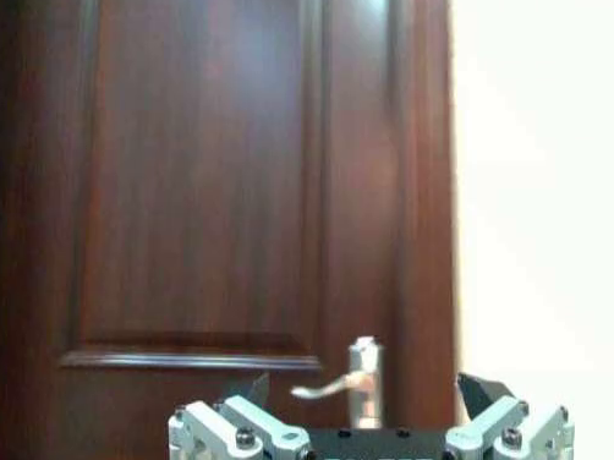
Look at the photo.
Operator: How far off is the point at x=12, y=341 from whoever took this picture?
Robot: 74.7 centimetres
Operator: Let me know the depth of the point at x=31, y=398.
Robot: 73.4 centimetres
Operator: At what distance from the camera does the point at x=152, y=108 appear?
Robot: 75.8 centimetres
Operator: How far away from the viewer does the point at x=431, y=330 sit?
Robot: 49.9 centimetres
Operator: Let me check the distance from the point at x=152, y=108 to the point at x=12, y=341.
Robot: 39.8 centimetres
